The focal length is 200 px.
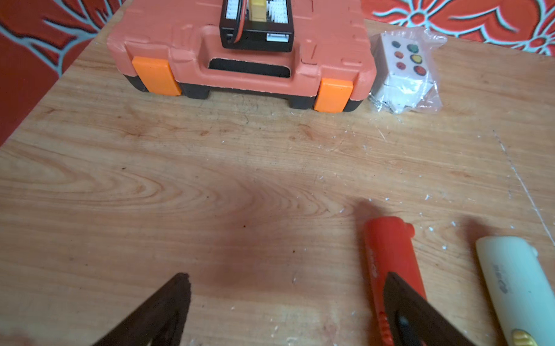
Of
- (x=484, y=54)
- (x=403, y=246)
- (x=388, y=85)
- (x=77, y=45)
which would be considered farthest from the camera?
(x=484, y=54)

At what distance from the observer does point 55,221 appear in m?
0.180

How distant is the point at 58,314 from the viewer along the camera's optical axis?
0.155 meters

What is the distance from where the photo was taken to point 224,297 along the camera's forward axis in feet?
0.541

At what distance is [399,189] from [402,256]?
81 mm

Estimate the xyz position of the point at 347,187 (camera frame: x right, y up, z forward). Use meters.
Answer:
(0.073, -0.014, 0.211)

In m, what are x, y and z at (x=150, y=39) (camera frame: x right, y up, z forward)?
(-0.118, 0.117, 0.191)

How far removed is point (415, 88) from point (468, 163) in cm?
10.6

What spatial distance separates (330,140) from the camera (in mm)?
231

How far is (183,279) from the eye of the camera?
0.312 feet

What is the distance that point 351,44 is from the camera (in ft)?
0.708

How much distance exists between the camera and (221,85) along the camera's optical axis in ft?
0.690

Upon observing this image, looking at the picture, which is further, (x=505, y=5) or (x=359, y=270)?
(x=505, y=5)

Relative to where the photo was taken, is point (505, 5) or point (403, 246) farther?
point (505, 5)

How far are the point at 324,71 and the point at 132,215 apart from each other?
0.218 meters

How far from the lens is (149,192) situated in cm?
19.5

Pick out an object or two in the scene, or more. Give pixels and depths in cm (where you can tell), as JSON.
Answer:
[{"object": "orange tool case", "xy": [242, 53]}, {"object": "red flashlight", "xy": [389, 249], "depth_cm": 15.9}, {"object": "bagged white button box", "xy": [404, 72], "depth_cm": 23.1}]

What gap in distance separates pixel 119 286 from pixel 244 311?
9.7 centimetres
